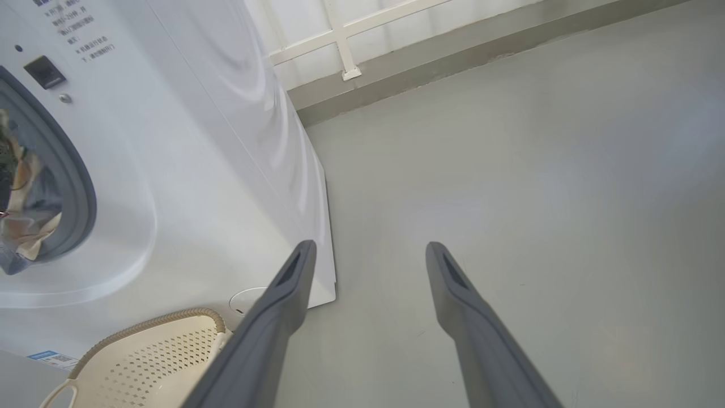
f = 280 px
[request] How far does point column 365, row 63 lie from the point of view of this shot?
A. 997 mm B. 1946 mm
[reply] A
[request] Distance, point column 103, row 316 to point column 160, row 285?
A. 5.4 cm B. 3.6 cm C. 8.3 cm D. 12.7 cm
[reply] D
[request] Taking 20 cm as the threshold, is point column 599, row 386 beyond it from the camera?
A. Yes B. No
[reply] A
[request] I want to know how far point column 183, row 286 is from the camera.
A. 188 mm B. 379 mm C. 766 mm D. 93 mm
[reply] B
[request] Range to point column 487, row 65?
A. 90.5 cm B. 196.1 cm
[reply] A
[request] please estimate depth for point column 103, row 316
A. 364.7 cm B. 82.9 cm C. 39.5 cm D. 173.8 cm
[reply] C
